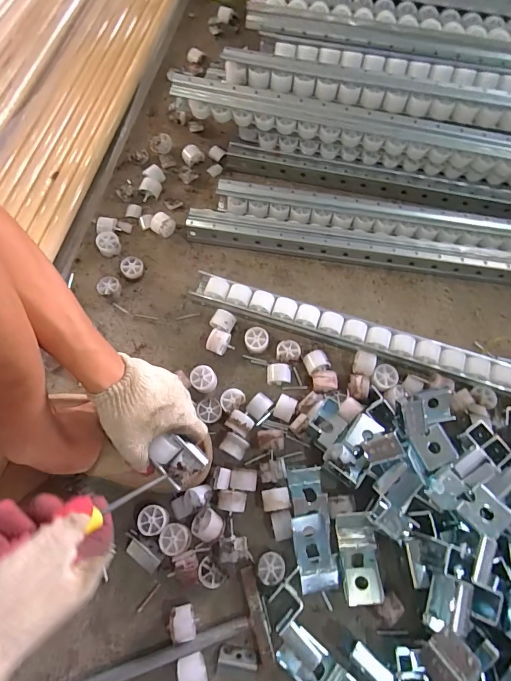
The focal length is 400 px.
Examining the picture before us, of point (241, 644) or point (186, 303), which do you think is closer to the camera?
point (241, 644)

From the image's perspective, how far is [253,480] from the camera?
0.513 meters

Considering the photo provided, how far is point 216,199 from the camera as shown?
2.307 feet

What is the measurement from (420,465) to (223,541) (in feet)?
0.892

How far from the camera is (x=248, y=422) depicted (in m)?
0.537

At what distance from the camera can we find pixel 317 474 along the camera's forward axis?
548 millimetres

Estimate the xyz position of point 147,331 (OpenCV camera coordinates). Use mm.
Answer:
(-167, -14, 613)

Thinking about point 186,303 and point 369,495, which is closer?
point 369,495

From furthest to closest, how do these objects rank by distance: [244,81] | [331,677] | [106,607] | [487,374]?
1. [244,81]
2. [487,374]
3. [106,607]
4. [331,677]

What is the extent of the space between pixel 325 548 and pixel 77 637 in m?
0.309

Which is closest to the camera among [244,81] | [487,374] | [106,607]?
[106,607]

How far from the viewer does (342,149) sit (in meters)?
0.680

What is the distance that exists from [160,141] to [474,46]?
1.778 ft

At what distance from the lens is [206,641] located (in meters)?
0.459

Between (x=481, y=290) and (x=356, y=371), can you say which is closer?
(x=356, y=371)

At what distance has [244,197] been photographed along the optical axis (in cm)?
66.5

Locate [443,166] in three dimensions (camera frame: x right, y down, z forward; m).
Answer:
(0.315, -0.292, 0.664)

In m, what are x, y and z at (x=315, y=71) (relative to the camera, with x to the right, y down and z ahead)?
(0.093, -0.419, 0.618)

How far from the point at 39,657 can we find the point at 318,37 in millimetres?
959

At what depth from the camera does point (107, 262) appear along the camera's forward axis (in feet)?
2.166

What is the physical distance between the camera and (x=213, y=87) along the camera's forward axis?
643mm

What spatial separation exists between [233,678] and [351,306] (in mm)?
512

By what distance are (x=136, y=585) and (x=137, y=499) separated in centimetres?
9.9
